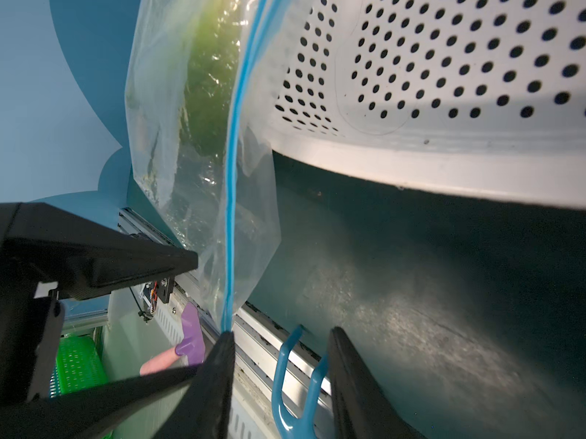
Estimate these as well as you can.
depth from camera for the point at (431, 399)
The distance from the camera to the point at (431, 399) is 16 centimeters.
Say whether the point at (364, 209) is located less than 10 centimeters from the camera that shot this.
no
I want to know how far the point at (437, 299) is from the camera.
Seen from the camera, the point at (437, 299) lies at a depth of 16 centimeters.
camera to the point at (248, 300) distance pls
The z-distance from the camera to the point at (248, 300) is 28 centimeters.
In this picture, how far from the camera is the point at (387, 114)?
The distance from the camera to the point at (387, 114) is 18 centimeters.
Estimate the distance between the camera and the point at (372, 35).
Seen from the camera, the point at (372, 35) lies at a depth of 19 centimeters.
